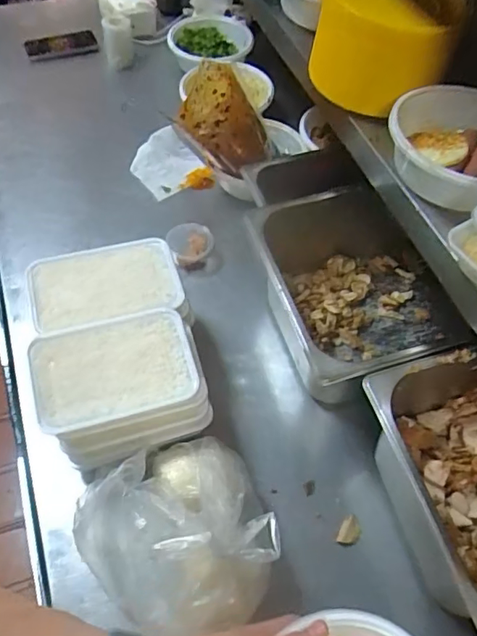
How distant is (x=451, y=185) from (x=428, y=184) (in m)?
0.026

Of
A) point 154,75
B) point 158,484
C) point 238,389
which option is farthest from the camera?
point 154,75

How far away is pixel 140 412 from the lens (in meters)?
0.550

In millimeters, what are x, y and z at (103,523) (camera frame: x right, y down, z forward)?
(-141, 215, 559)

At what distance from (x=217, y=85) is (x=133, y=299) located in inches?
17.51

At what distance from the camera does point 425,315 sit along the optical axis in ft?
2.578

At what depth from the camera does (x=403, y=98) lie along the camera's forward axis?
604mm

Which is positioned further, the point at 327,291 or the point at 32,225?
the point at 32,225

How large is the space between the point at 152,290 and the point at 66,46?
0.851 meters

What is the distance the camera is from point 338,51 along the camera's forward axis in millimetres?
614

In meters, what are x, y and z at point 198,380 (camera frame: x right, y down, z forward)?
(-0.043, 0.067, 0.575)

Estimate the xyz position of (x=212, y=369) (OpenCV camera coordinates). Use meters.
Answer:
(-0.036, 0.070, 0.725)

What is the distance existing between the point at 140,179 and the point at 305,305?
403mm

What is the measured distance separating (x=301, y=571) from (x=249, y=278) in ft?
1.363

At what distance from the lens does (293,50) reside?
764 mm

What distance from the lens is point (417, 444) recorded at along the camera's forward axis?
619 mm

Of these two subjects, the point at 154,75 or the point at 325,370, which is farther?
the point at 154,75

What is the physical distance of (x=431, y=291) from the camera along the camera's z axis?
2.617 ft

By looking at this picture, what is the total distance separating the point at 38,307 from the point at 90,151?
525 millimetres

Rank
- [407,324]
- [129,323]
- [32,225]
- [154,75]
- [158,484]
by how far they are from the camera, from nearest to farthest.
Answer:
[158,484] < [129,323] < [407,324] < [32,225] < [154,75]

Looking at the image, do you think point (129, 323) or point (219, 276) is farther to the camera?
point (219, 276)

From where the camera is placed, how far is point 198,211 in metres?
0.911

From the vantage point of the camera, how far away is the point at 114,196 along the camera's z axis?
948 millimetres
